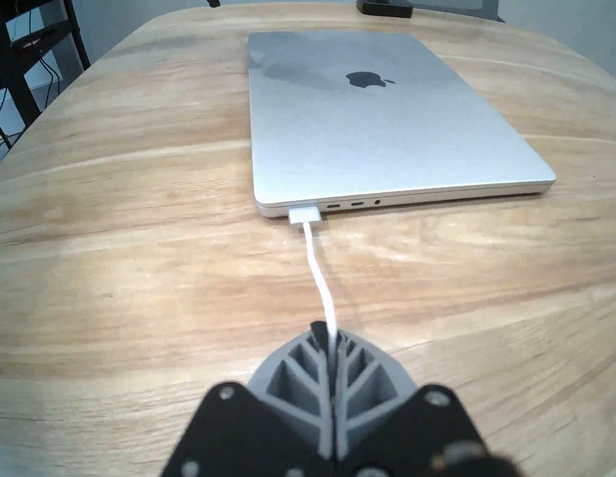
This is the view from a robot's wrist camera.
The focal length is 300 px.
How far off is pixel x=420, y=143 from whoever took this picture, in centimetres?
21.1
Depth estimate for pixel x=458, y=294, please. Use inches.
6.0
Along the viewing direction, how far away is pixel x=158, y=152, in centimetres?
22.9
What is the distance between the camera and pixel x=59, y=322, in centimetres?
14.2
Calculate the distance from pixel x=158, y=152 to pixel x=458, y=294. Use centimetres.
23.2
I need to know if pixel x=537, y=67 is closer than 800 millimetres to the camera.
yes
